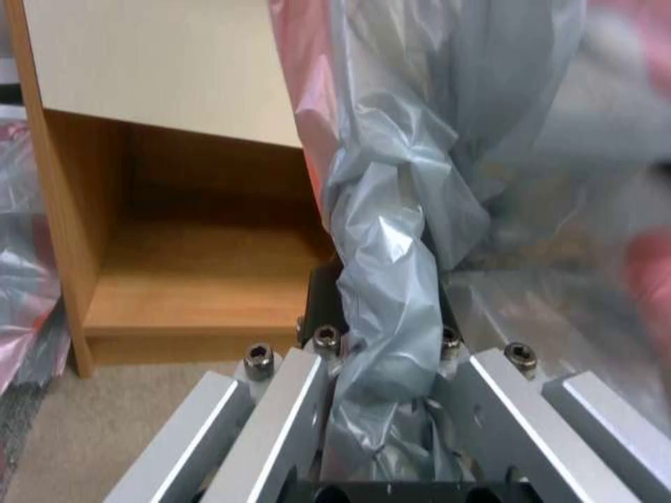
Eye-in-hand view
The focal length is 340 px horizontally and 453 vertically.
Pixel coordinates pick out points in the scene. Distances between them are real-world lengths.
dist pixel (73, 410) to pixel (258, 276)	263 mm.
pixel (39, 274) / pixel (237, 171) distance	357 mm.
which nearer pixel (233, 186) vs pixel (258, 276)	Pixel (258, 276).
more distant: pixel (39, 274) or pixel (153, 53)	Pixel (39, 274).
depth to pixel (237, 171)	671 mm.
